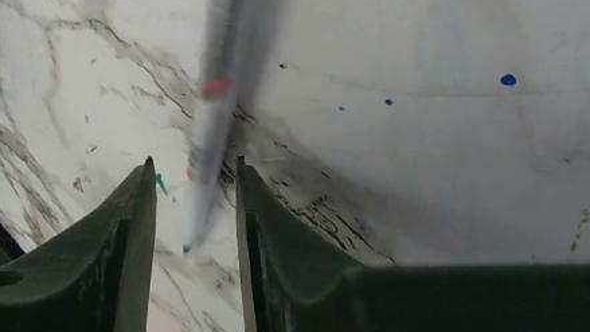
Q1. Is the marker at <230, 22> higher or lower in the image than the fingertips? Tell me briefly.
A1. The marker at <230, 22> is higher in the image.

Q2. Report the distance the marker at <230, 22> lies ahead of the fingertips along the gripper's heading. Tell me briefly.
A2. Something like 0.026 m.

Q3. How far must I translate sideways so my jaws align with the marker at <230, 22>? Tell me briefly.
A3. 0.010 m right or so.

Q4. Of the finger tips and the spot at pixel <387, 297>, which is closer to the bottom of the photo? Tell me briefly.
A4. The spot at pixel <387, 297> is nearer the bottom of the photo than the finger tips.

